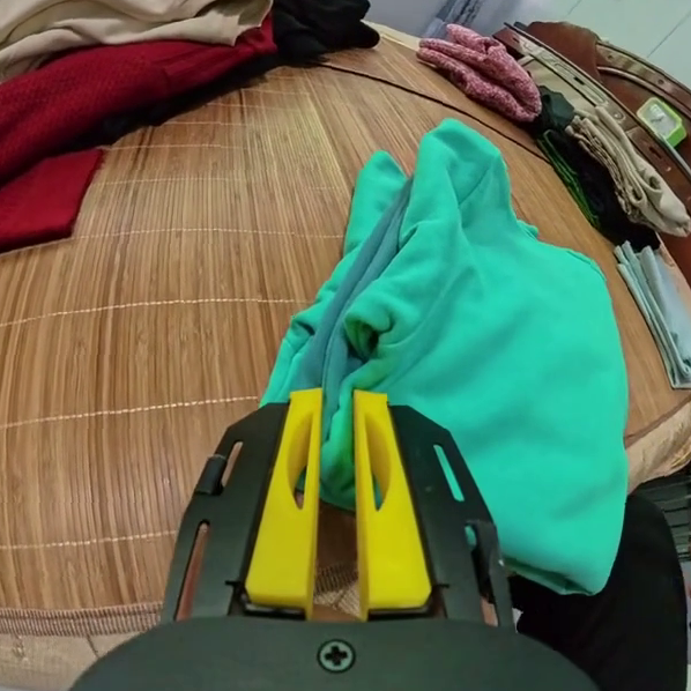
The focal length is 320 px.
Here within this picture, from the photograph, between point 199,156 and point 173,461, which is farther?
point 199,156

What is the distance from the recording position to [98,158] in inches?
8.91

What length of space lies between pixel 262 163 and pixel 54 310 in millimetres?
229

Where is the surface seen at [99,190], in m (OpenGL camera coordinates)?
(-0.204, 0.142, -0.217)

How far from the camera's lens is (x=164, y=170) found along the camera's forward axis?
0.820 feet

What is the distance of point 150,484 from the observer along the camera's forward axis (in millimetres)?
139

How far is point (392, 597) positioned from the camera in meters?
0.05

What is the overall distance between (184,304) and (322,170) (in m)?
0.21

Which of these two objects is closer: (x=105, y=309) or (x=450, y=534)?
(x=450, y=534)

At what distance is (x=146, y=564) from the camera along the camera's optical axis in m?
0.12

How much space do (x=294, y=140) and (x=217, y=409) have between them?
0.32 m

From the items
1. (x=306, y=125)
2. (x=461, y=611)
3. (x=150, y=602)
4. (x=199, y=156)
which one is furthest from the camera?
(x=306, y=125)

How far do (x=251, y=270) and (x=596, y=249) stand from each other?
2.367ft

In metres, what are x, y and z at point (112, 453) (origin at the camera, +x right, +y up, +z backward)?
(-0.123, -0.052, -0.138)

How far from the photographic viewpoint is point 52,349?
0.490ft

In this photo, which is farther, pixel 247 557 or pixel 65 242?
pixel 65 242

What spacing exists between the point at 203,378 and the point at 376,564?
0.494 feet

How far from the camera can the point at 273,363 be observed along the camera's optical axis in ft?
0.65

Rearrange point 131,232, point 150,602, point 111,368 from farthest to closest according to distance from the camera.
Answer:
point 131,232 → point 111,368 → point 150,602

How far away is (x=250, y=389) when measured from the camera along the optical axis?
185 mm

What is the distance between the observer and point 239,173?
0.28 metres

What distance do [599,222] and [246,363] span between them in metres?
0.89

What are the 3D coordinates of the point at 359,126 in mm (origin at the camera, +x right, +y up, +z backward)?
(21, 302, -401)
